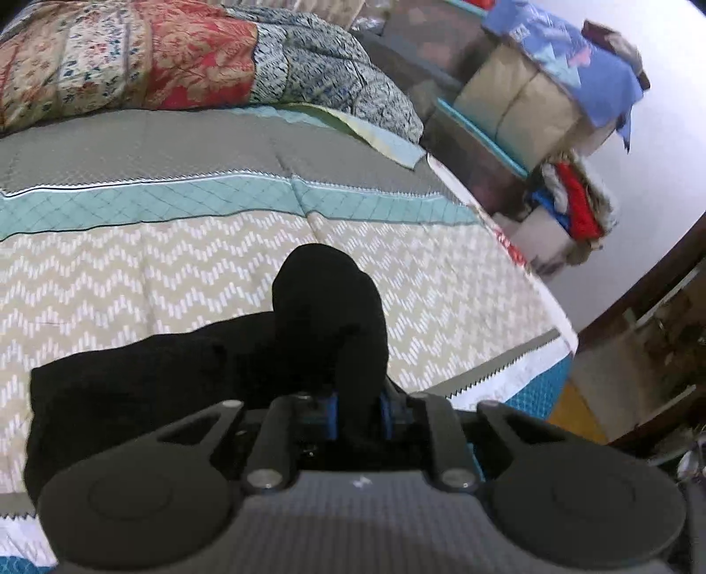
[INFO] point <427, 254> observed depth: 49 centimeters.
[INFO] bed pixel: <221, 274>
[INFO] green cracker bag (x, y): No green cracker bag in this image.
